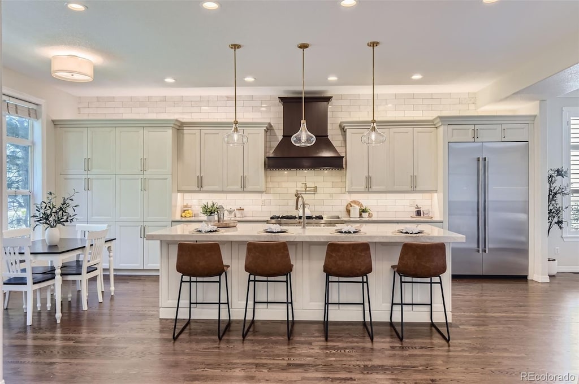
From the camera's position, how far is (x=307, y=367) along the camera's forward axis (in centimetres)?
289

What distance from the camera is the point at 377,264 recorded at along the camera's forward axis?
3.87 m

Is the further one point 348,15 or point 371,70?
point 371,70

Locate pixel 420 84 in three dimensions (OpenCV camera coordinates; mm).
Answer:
(2042, -1672, 5910)

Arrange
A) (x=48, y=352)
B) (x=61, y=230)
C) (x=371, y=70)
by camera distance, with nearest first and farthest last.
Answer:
(x=48, y=352), (x=371, y=70), (x=61, y=230)

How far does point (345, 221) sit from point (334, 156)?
104cm

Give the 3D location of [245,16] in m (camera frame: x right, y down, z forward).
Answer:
(-0.40, -1.61, 3.47)

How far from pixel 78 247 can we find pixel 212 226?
1577 millimetres

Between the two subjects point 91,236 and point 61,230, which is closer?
point 91,236

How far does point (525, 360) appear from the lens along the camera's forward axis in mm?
3018

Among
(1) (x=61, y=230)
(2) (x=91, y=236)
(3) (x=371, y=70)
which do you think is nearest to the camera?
(2) (x=91, y=236)

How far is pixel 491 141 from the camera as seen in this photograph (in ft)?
18.9

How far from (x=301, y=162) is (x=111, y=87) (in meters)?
3.32

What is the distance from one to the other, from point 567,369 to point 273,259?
2439mm

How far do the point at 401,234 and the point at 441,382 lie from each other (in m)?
1.36

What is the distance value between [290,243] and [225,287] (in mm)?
810

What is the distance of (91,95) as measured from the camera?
261 inches

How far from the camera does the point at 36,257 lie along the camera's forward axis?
12.8 feet

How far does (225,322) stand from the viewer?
12.7 feet

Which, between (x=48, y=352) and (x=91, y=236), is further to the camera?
(x=91, y=236)

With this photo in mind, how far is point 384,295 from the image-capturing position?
387cm

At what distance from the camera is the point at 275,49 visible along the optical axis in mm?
4332

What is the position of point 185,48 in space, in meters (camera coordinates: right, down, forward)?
(-1.18, -1.62, 4.27)
